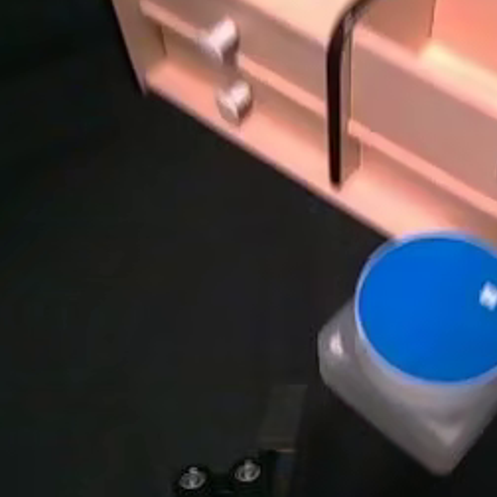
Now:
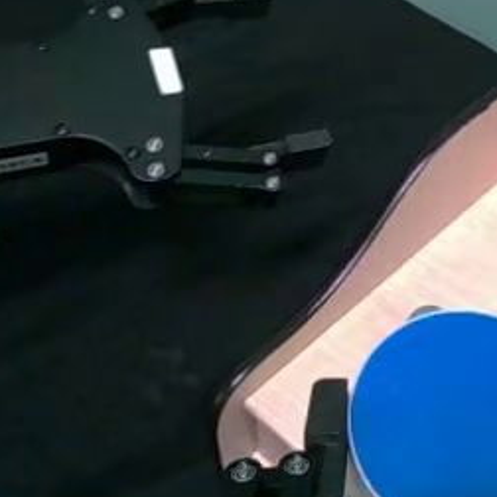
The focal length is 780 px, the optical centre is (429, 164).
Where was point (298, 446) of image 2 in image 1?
out of view
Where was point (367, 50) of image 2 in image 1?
out of view
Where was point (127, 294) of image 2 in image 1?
out of view
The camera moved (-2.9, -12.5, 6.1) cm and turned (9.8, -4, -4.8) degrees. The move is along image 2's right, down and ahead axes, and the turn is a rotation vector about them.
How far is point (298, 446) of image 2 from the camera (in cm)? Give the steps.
In image 1: out of view, so can't triangulate
Estimated depth ~ 24.6 cm
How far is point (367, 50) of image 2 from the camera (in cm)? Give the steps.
In image 1: out of view, so can't triangulate
Estimated depth ~ 55.6 cm
